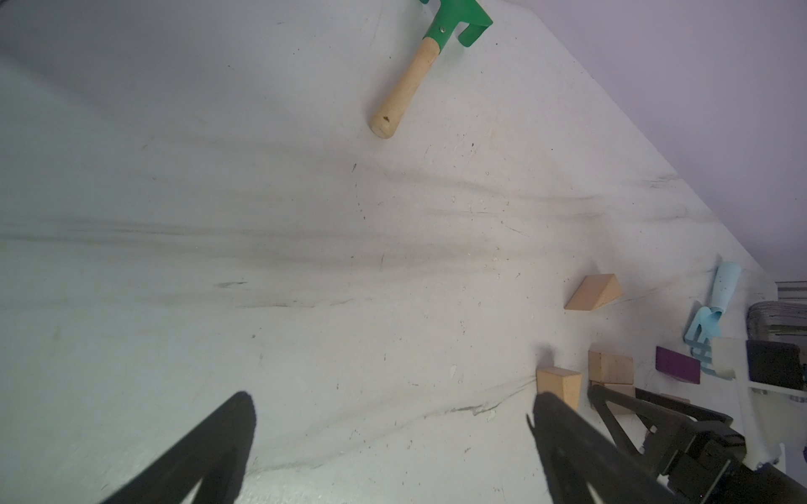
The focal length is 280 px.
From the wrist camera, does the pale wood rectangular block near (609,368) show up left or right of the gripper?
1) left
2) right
2
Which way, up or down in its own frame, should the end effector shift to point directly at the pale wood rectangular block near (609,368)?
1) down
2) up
1
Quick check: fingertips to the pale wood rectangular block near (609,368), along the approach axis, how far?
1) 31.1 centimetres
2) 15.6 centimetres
2
